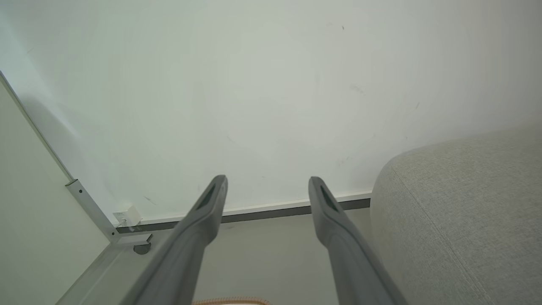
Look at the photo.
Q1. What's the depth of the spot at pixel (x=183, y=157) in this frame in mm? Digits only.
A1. 776

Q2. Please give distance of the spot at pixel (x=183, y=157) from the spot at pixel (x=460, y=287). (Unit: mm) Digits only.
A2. 795

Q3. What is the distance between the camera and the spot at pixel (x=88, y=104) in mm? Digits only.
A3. 725

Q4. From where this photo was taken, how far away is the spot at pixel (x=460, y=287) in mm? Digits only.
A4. 211

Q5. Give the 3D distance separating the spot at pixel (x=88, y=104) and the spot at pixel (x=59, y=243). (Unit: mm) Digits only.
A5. 497

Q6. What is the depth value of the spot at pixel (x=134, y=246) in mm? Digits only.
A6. 856

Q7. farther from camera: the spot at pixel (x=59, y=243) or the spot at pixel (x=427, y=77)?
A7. spot at pixel (x=59, y=243)

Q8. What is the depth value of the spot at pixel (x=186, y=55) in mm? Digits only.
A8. 600

